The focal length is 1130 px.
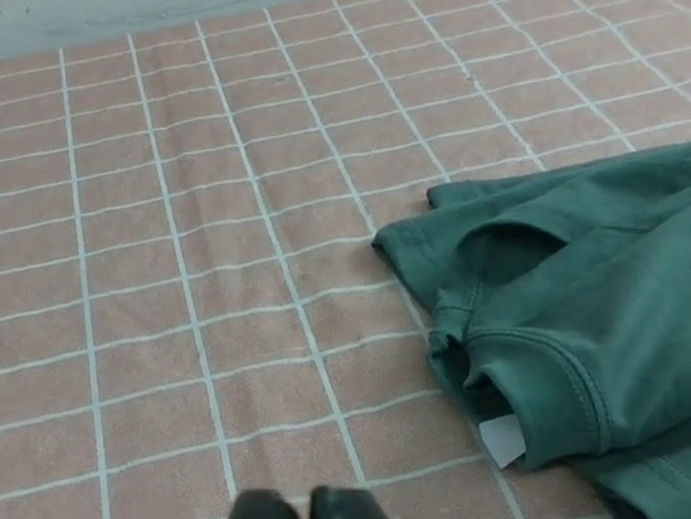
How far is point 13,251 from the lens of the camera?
0.576 m

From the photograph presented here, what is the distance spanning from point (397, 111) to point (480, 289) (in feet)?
0.647

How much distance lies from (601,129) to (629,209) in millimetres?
123

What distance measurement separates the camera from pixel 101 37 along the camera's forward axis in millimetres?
801

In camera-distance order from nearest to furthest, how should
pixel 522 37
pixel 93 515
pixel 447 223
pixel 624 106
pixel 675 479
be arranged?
pixel 675 479
pixel 93 515
pixel 447 223
pixel 624 106
pixel 522 37

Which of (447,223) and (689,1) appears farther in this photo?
(689,1)

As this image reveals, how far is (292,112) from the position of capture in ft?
2.199

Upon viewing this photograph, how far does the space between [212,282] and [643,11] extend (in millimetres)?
358

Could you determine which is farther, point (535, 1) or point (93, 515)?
point (535, 1)

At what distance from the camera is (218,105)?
687 millimetres

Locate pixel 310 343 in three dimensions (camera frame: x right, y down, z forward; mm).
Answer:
(-15, 36, 489)

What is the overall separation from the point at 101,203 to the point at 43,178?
0.052m

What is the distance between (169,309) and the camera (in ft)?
1.701

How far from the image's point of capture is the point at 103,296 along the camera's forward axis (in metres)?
0.533

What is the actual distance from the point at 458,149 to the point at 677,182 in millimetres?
137

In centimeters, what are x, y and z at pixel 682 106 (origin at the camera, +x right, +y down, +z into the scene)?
(18.1, -8.2, 62.8)

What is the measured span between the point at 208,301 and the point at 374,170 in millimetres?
133

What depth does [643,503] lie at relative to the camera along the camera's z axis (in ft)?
1.194

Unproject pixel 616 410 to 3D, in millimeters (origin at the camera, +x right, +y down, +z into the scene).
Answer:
(90, 50, 385)

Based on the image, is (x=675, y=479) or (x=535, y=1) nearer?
(x=675, y=479)

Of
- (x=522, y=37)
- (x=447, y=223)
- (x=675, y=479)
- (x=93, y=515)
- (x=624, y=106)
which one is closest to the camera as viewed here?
(x=675, y=479)

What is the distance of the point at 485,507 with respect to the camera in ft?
1.321

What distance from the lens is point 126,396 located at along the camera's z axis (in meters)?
0.470
